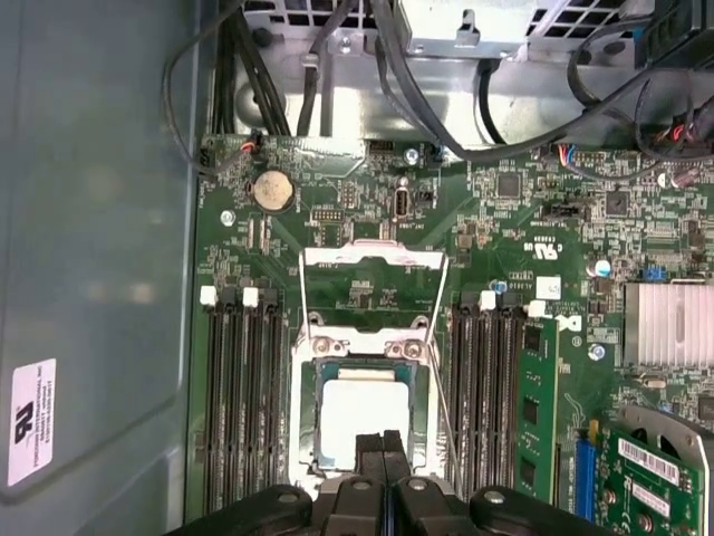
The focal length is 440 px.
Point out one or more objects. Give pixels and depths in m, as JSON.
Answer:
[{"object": "green card", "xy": [538, 403], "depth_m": 0.206}, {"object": "cpu", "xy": [363, 417], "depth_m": 0.219}, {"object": "heat sink", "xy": [669, 324], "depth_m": 0.222}]

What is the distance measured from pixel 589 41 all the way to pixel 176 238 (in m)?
0.230

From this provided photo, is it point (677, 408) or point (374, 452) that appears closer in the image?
point (374, 452)

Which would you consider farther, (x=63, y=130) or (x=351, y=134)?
(x=351, y=134)

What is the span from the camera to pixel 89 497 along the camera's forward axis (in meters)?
0.145

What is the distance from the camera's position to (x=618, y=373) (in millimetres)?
230

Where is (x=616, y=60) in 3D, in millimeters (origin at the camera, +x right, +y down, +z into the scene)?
(150, -121, 250)

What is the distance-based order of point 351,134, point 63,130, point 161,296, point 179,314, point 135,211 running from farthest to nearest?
point 351,134, point 179,314, point 161,296, point 135,211, point 63,130

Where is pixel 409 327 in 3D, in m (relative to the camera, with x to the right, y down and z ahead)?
(0.028, 0.028, 0.225)

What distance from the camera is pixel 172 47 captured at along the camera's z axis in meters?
0.198

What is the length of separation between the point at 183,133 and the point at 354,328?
0.417 ft

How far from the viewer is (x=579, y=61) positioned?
249 mm

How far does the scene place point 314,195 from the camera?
231 millimetres

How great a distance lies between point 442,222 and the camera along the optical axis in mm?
231

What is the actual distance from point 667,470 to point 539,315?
0.077 m

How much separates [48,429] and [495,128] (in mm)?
240

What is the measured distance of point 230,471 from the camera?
0.224 metres

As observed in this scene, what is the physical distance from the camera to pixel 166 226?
19.9 centimetres
